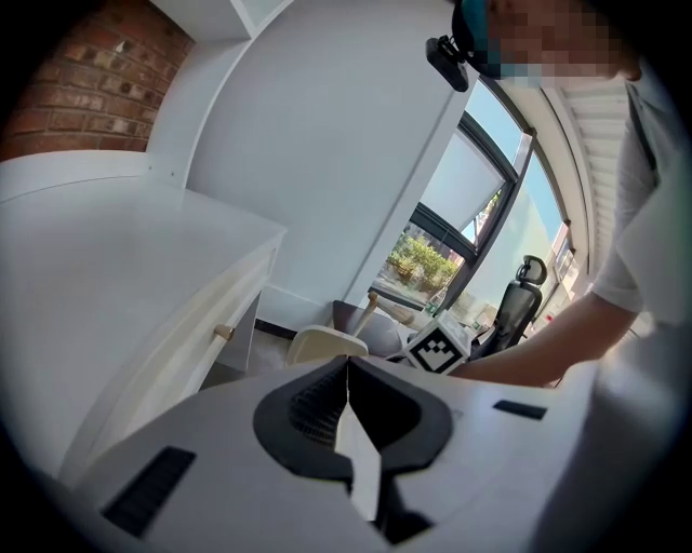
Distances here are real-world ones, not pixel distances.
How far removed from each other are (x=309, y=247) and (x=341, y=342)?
547 mm

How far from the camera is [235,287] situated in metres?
0.22

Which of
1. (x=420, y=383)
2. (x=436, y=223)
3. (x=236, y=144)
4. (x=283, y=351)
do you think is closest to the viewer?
(x=420, y=383)

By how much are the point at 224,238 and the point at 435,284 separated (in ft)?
5.29

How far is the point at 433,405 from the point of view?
49mm

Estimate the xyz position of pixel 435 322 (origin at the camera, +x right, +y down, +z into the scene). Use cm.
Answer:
(11.7, 6.2, 19.2)

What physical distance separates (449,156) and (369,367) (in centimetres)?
152.8

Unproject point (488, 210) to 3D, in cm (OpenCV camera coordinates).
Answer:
(130.9, -59.6, 115.6)

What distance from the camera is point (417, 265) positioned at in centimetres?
135.3

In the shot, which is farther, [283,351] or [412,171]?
[283,351]

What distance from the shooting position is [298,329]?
966 mm

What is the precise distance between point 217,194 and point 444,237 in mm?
1425

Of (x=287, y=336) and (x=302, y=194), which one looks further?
(x=287, y=336)

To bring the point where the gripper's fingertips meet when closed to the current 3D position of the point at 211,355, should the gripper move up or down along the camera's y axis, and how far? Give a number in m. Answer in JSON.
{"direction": "down", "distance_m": 0.063}

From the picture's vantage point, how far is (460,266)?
4.453 ft

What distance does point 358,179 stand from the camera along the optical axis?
68.0cm

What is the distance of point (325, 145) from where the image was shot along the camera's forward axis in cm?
60.2

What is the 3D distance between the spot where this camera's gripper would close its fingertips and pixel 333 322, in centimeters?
63.7

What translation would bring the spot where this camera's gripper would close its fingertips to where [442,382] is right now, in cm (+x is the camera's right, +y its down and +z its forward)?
(4.0, 0.0, -4.5)

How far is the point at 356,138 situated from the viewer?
60.1 centimetres

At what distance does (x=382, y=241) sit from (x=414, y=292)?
873 mm

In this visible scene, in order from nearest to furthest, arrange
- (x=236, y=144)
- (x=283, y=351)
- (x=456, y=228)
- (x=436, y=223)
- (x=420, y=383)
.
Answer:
(x=420, y=383) < (x=236, y=144) < (x=283, y=351) < (x=436, y=223) < (x=456, y=228)

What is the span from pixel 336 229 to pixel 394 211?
0.29 metres

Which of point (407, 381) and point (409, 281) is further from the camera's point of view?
point (409, 281)

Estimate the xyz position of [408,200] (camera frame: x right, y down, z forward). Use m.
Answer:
(0.306, -0.364, 0.725)

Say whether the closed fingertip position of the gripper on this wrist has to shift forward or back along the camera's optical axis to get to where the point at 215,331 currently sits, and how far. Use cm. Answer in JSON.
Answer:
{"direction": "forward", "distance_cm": 7.0}

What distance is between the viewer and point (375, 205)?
73.3 cm
